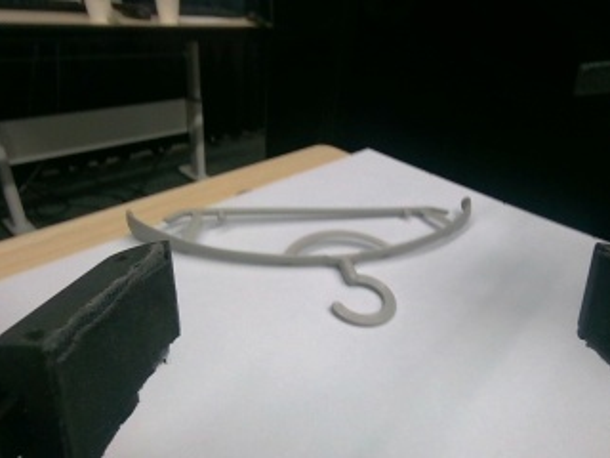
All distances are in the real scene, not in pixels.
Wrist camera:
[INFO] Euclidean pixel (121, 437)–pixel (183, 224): 0.26m
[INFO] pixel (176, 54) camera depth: 2.02m
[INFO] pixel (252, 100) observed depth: 2.69m
